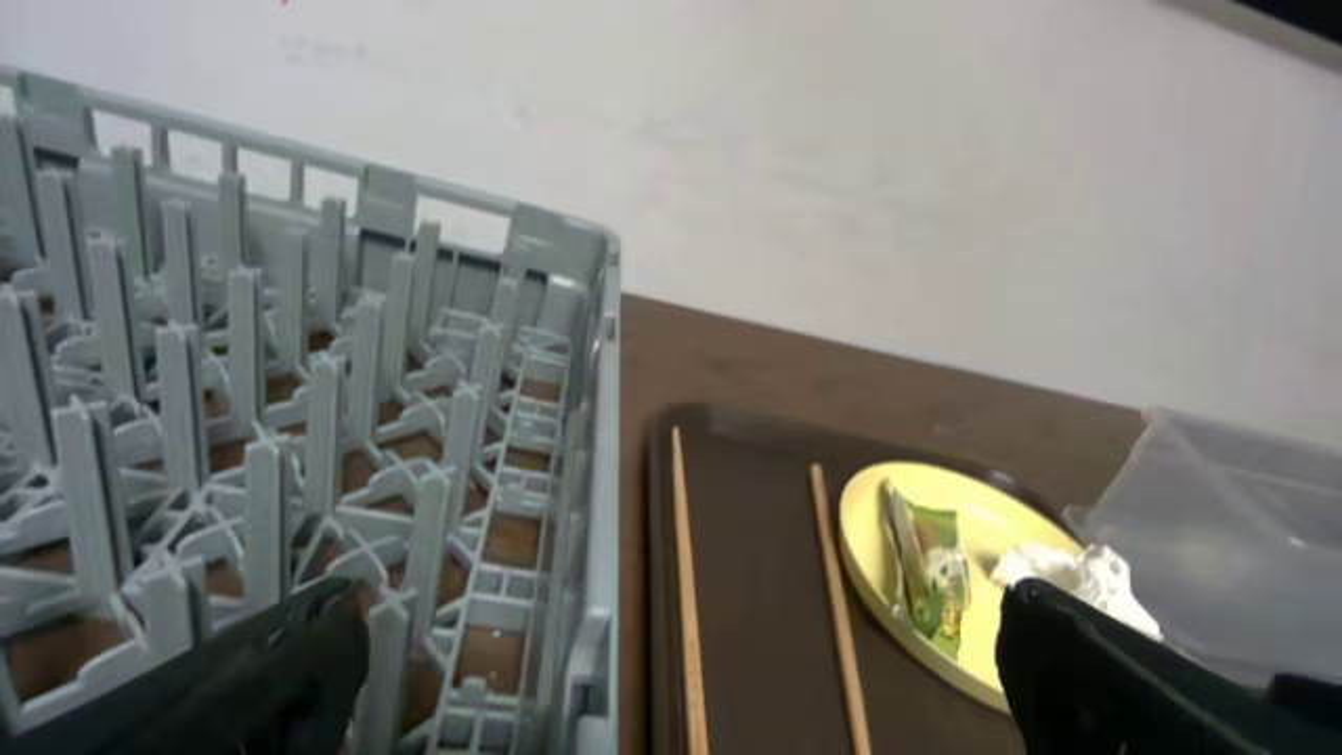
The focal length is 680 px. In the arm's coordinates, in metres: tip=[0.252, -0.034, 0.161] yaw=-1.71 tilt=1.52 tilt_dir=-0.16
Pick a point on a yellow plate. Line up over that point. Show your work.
Yellow plate: pixel (999, 523)
Where the gripper would land: below the image
Gap right in the image ~ 0.275 m
Gap up in the image ~ 0.283 m
Image right, in the arm's axes = (cos(yaw), sin(yaw)) = (cos(-1.71), sin(-1.71)) = (-0.139, -0.990)
Image up, in the arm's axes = (-sin(yaw), cos(yaw)) = (0.990, -0.139)
Move = gap right * image right + gap up * image up = 0.275 * (-0.139, -0.990) + 0.283 * (0.990, -0.139) = (0.242, -0.312) m
Target = tip + move = (0.252, -0.034) + (0.242, -0.312) = (0.494, -0.346) m
Length of the move = sqrt(0.242**2 + (-0.312)**2) = 0.395 m
Already lined up (within 0.02 m)? 0.395 >= 0.02, so no
